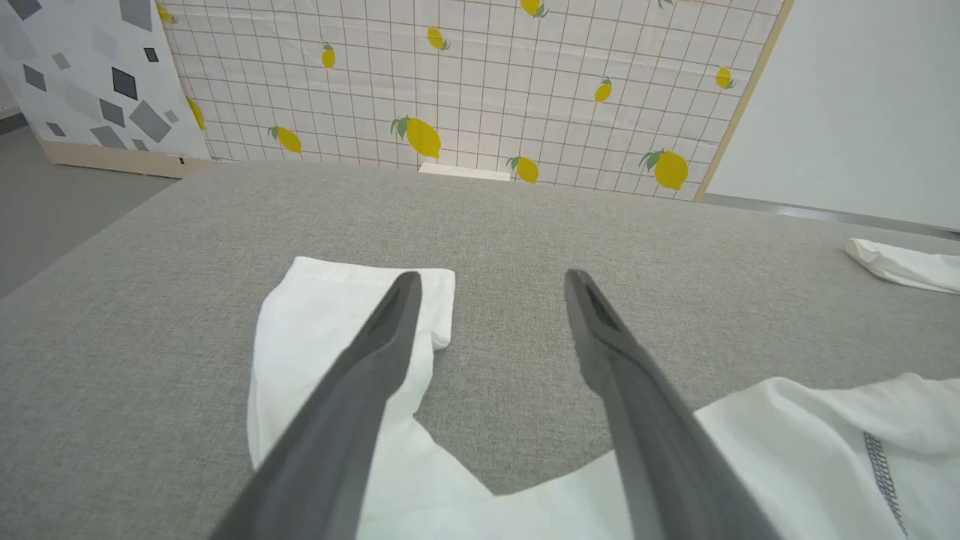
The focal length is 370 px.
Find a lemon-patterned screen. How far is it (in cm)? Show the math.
Pixel: (465, 82)
Edge pixels: (195, 100), (745, 100)
Apparent size = 745 - 195 = 550 px
True size ~ 123.9 cm
Distance = focal length * true size / apparent size = 370 * 123.9 / 550 = 83.4 cm
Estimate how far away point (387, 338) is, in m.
0.085
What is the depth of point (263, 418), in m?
0.170
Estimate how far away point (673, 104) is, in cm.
76.8
